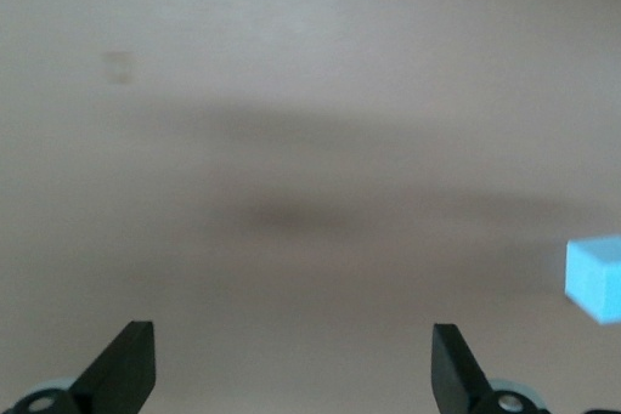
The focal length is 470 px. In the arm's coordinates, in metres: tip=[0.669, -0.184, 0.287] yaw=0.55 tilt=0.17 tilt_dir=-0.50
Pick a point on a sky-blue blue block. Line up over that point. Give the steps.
Sky-blue blue block: at (614, 273)
Spot straight below the gripper: (287, 148)
Error right in the image ≈ 0.307 m
Error up in the image ≈ -0.123 m
Image right, in the arm's axes = (cos(yaw), sin(yaw)) = (cos(0.55), sin(0.55)) = (0.853, 0.523)
Image up, in the arm's axes = (-sin(yaw), cos(yaw)) = (-0.523, 0.853)
Move = error right × image right + error up × image up = 0.307 × (0.853, 0.523) + (-0.123) × (-0.523, 0.853) = (0.326, 0.056) m
New position = tip + move = (0.669, -0.184) + (0.326, 0.056) = (0.995, -0.128) m
Distance to move = √(0.326² + 0.056²) = 0.331 m
Already lined up (within 0.02 m)? 0.331 ≥ 0.02, so no
